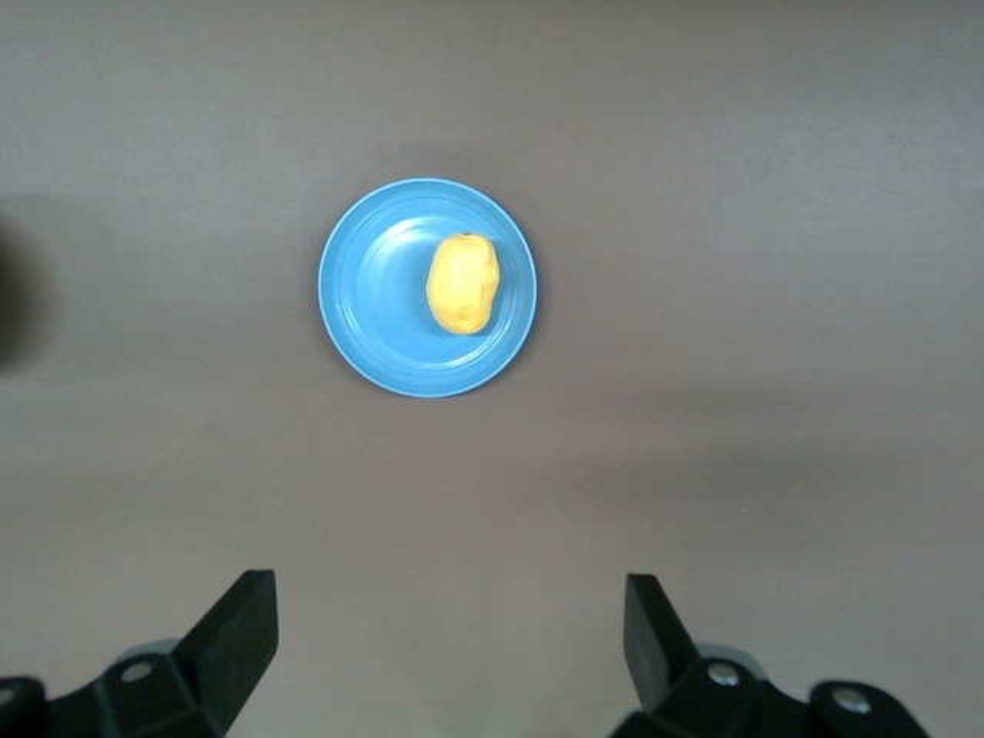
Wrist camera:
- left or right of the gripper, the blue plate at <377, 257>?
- left
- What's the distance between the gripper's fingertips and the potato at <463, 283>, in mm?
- approx. 373 millimeters
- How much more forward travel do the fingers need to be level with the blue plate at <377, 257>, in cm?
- approx. 40.4 centimeters
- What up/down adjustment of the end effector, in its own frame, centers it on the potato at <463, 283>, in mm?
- up by 94 millimeters
